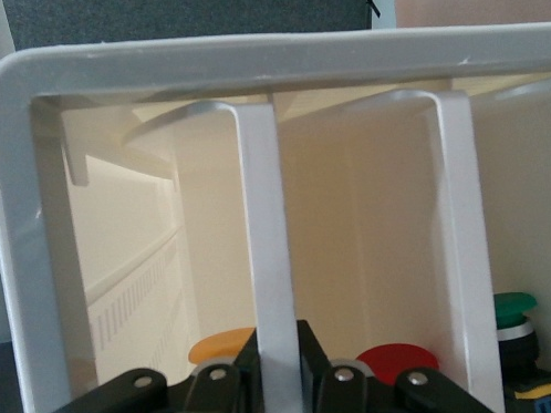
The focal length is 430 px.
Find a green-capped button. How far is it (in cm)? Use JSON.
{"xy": [515, 308], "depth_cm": 21.2}
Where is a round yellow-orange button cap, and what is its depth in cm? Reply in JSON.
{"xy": [218, 347], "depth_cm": 16.4}
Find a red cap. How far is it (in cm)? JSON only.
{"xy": [397, 353], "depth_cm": 19.8}
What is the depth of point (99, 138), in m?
0.157
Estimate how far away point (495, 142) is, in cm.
22.3
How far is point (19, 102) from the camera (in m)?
0.110
